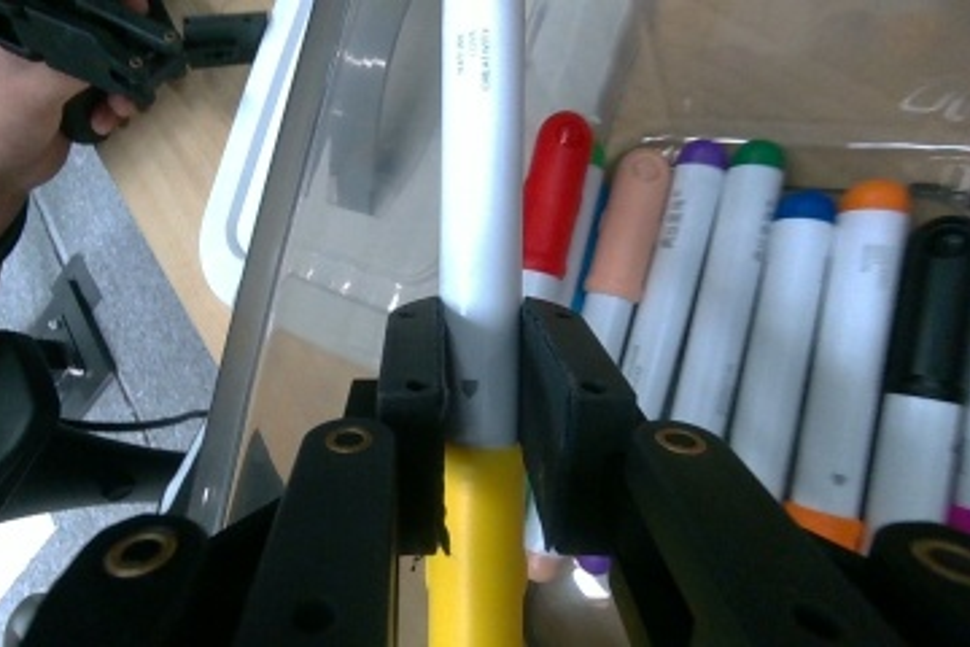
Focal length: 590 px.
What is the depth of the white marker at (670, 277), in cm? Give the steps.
Physical size ≈ 1.4 cm
Edges: (649, 272), (696, 284)
Size in pixels = √((696 - 649)² + (284 - 272)²) = 49 px
Distance = focal length × physical size / size in pixels = 590 × 1.4 / 49 = 16.9 cm
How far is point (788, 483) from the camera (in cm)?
15.7
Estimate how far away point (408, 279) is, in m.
0.229
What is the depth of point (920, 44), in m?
0.169
